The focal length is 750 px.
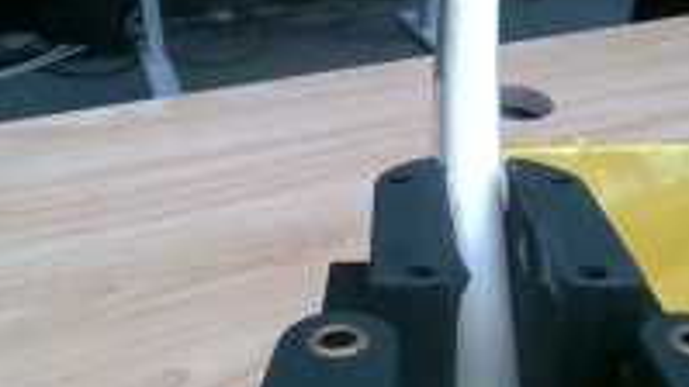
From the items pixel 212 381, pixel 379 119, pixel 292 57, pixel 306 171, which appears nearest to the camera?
pixel 212 381

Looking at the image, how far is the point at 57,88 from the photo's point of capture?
1.781 meters

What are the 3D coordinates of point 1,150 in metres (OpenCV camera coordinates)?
(-0.197, -0.025, 0.448)

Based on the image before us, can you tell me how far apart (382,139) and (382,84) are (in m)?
0.073

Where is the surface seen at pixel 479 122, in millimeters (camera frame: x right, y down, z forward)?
(19, -10, 102)

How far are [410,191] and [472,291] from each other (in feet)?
0.048

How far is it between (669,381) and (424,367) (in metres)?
0.024

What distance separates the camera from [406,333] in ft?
0.250

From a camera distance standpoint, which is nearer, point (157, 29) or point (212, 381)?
point (212, 381)

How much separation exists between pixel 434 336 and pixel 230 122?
1.353 ft

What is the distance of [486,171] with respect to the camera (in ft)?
0.323

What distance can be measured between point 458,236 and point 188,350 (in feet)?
0.822

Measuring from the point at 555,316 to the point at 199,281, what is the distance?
0.990ft

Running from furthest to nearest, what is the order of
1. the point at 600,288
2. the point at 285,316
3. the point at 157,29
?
the point at 157,29 → the point at 285,316 → the point at 600,288

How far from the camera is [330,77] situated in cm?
52.7

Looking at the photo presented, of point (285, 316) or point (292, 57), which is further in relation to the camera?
point (292, 57)

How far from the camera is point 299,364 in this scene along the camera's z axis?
67 mm

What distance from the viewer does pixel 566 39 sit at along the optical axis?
1.942 feet

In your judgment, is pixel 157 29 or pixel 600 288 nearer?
pixel 600 288

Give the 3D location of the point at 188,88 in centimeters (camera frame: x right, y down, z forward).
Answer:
(-35.7, -24.5, 177.2)

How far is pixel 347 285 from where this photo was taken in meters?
0.087

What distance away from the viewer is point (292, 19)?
2.123 meters

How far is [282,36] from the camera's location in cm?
202.7
